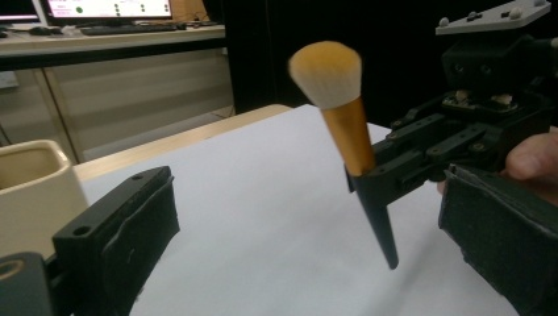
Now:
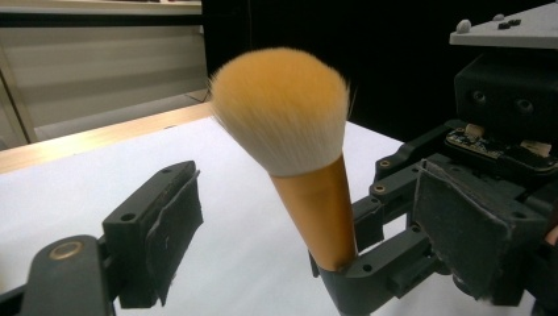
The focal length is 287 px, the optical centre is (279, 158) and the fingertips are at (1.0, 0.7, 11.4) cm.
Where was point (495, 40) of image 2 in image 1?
[465, 28]
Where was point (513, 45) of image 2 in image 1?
[476, 30]
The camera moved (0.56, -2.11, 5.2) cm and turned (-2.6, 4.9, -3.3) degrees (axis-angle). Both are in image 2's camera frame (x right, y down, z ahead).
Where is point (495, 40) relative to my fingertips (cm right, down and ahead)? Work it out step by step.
Same point in image 1: (465, 28)
Lens distortion: small
Without the rotation = (465, 28) rotated by (2.6, -4.9, 3.3) degrees = (442, 29)
Shift in x = 442 - 495 = -53 px
Pixels from centre = 442 - 279 = 163 px
Depth = (focal length * move right - pixels from centre * move ahead) / shift = (287 * 0.56 - 163 * 5.2) / (-53) = (160.72 - 847.6) / (-53) = -686.88 / (-53) = 13.0 cm
Right of the camera = (x - centre x) * depth / focal length = (495 - 279) * 13.0 / 287 = 9.8 cm
Down from the camera = (y - centre y) * depth / focal length = (40 - 158) * 13.0 / 287 = -5.3 cm
Offset = (right, down, depth) - fingertips = (9.8, -5.3, 13.0) - (1.0, 0.7, 11.4) = (8.8, -6.0, 1.6) cm
If I closed now, would that point be between the fingertips? no
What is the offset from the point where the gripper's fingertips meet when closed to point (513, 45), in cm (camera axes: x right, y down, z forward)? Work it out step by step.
Same point in image 1: (476, 30)
Lens distortion: small
Without the rotation = (476, 30) rotated by (2.6, -4.9, 3.3) degrees = (452, 32)
Shift in x = 452 - 513 = -61 px
Pixels from centre = 452 - 279 = 173 px
Depth = (focal length * move right - pixels from centre * move ahead) / shift = (287 * 0.56 - 173 * 5.2) / (-61) = (160.72 - 899.6) / (-61) = -738.88 / (-61) = 12.1 cm
Right of the camera = (x - centre x) * depth / focal length = (513 - 279) * 12.1 / 287 = 9.9 cm
Down from the camera = (y - centre y) * depth / focal length = (45 - 158) * 12.1 / 287 = -4.8 cm
Offset = (right, down, depth) - fingertips = (9.9, -4.8, 12.1) - (1.0, 0.7, 11.4) = (8.9, -5.5, 0.7) cm
If I closed now, would that point be between the fingertips? no
